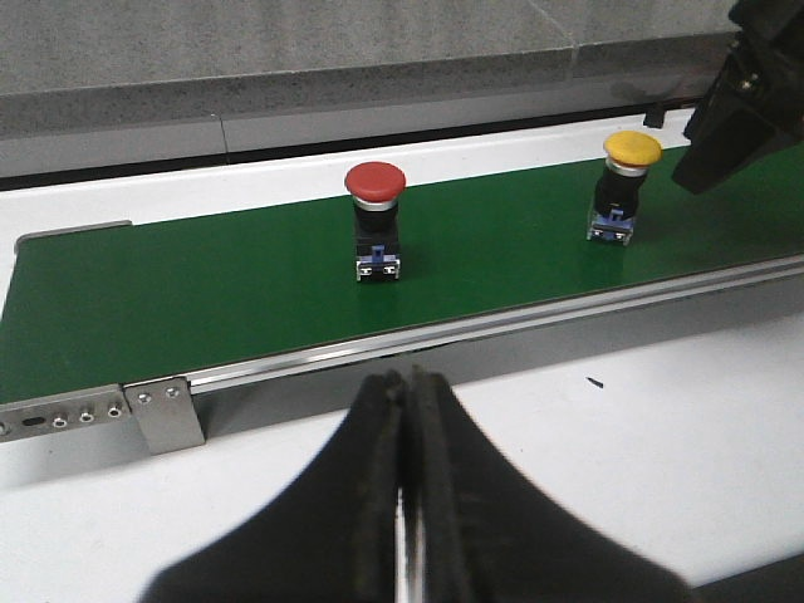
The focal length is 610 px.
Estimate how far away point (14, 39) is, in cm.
61.0
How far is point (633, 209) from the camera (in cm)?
42.9
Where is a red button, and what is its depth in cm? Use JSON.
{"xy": [374, 181], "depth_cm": 37.8}
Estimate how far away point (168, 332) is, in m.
0.380
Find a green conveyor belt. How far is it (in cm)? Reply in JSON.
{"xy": [130, 304], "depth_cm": 39.6}
